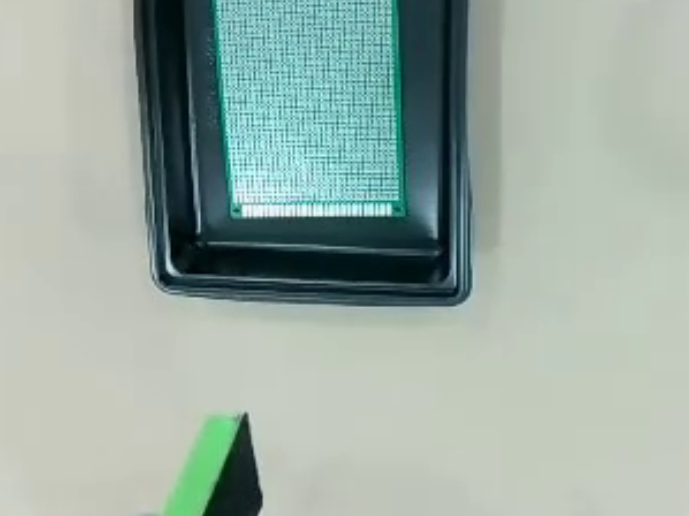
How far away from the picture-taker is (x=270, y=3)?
0.34m

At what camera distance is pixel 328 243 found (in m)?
0.37

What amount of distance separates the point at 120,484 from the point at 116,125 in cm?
20.7

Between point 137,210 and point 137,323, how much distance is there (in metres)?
0.06

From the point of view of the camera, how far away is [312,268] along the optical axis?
1.182ft

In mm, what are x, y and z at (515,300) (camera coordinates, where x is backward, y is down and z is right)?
(-368, 20, 77)

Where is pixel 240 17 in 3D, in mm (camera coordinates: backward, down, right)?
(-342, -102, -46)

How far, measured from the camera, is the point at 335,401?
1.327ft

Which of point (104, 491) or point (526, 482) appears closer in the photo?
point (526, 482)

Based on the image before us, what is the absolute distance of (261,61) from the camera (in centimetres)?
34.8

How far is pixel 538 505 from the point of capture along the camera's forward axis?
0.41 m

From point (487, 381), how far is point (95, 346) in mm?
202

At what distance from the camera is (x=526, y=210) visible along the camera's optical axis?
352 millimetres

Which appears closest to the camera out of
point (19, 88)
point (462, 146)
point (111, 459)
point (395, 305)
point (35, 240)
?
point (462, 146)

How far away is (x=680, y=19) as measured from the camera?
0.31 m

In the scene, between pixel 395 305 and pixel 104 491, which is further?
pixel 104 491

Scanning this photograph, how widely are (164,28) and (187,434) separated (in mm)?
211

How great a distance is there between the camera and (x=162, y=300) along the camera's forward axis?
0.40m

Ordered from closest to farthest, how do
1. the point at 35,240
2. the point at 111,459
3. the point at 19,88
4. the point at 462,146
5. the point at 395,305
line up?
the point at 462,146 → the point at 395,305 → the point at 19,88 → the point at 35,240 → the point at 111,459

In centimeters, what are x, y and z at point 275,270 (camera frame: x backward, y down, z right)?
(-36.2, 0.6, -3.1)

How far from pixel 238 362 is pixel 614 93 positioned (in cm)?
21.9

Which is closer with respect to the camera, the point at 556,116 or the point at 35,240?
the point at 556,116

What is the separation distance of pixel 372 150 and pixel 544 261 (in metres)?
0.09
